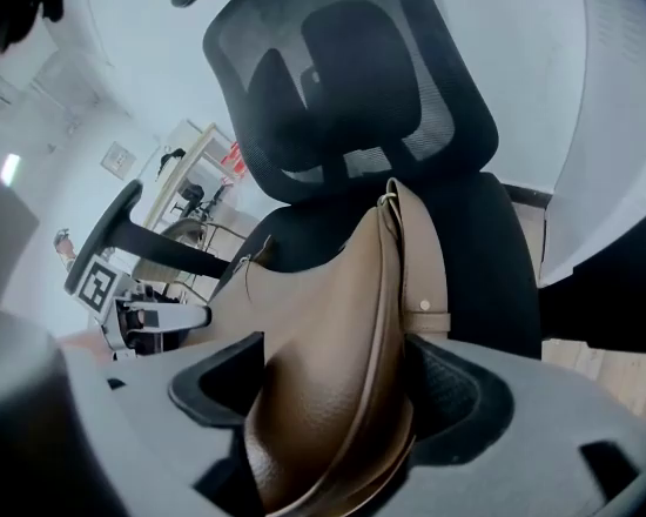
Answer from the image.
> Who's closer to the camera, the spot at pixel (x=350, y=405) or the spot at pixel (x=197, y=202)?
the spot at pixel (x=350, y=405)
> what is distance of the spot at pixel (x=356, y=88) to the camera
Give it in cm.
18.3 cm
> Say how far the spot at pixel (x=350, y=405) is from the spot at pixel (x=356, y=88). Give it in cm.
32.2 cm
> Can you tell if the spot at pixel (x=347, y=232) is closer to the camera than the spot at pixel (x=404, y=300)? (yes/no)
no
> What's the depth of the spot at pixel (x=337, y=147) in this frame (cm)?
27.7 cm
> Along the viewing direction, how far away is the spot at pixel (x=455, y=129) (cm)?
15.9 cm
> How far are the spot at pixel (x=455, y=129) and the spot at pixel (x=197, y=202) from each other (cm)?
329.1 cm
